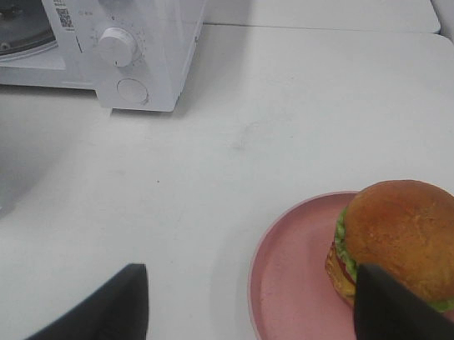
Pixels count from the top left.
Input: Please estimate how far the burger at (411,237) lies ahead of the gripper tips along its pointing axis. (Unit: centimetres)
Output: 15.1 cm
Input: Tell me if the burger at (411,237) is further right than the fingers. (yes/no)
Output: yes
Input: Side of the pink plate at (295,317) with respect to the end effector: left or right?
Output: right
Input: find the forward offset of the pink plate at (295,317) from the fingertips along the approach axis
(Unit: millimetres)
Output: 184 mm
